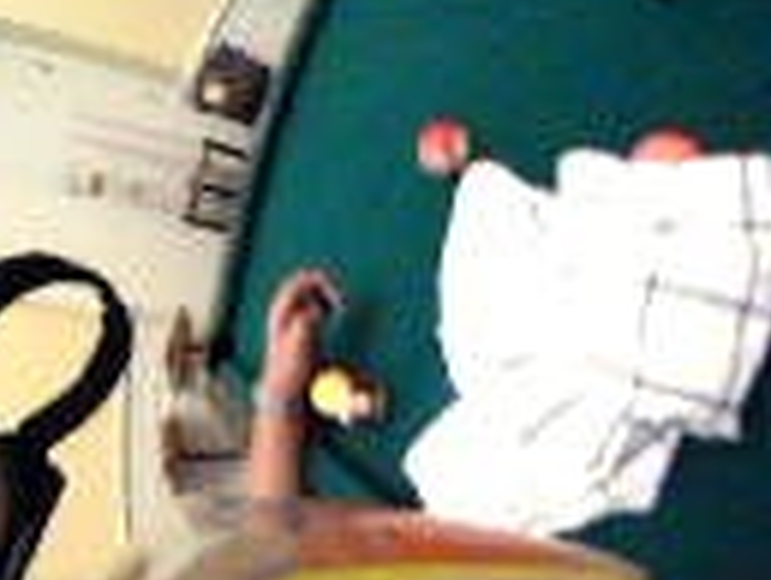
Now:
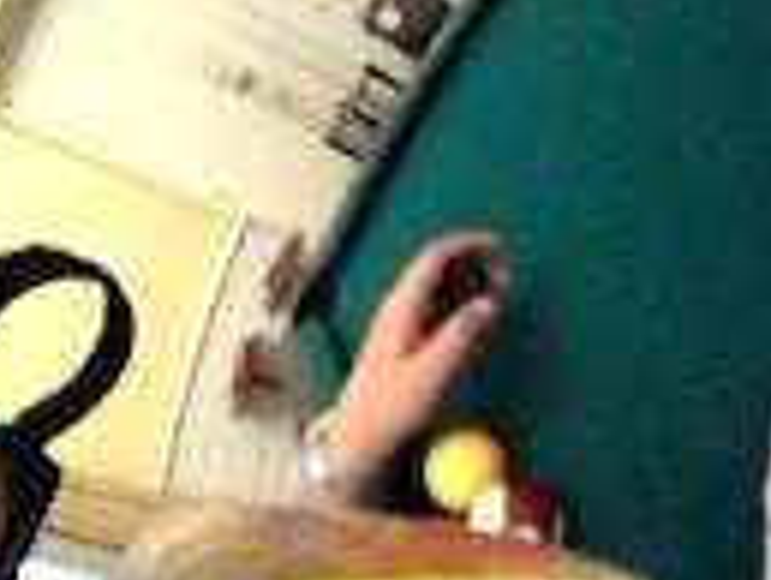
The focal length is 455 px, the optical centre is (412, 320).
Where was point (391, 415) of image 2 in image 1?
[266, 368]
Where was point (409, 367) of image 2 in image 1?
[268, 341]
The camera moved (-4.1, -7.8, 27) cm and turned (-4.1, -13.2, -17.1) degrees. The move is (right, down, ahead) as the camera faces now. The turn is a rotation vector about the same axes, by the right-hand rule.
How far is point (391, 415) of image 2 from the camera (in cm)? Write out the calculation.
Match in image 1: (266, 368)
Lens distortion: small
Corrected for the turn = (266, 368) rotated by (4.1, 13.2, 17.1) degrees = (372, 306)
Shift in y = 306 − 415 = -109 px
Pixels from centre = 306 − 320 = -14 px
Depth = (focal length × move down − pixels from centre × move ahead) / shift = (455 × (-7.8) − (-14) × 27) / (-109) = (-3549 − (-378)) / (-109) = -3171 / (-109) = 29.1 cm
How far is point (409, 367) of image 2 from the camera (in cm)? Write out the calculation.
Match in image 1: (268, 341)
Lens distortion: small
Corrected for the turn = (268, 341) rotated by (4.1, 13.2, 17.1) degrees = (381, 282)
Shift in y = 282 − 367 = -85 px
Pixels from centre = 282 − 320 = -38 px
Depth = (focal length × move down − pixels from centre × move ahead) / shift = (455 × (-7.8) − (-38) × 27) / (-85) = (-3549 − (-1026)) / (-85) = -2523 / (-85) = 29.7 cm
